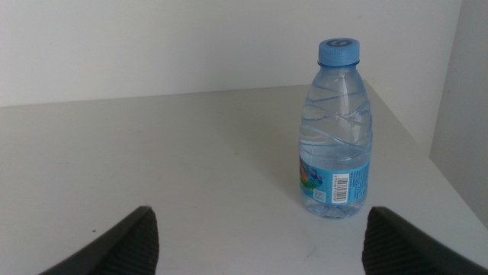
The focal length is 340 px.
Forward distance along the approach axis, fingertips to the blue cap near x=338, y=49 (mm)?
173 mm
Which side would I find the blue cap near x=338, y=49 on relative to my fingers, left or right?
right
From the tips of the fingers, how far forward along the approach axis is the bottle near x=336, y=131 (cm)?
18.1 cm
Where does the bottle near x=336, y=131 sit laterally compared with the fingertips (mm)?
right by 73 mm
